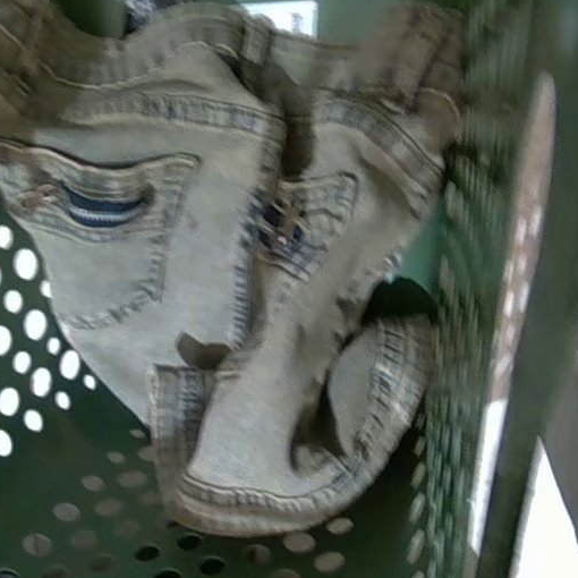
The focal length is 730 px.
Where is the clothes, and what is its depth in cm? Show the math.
Location: (230, 289)
Edge pixels: (162, 497), (212, 1)
Size in the image = √((212 − 162)² + (497 − 1)²) = 499 px
Real size ≈ 26.6 cm
Distance from the camera = focal length × real size / size in the image = 730 × 26.6 / 499 = 38.9 cm
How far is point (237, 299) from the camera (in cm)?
41.0
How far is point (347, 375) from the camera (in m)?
0.346
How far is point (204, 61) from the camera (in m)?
0.371
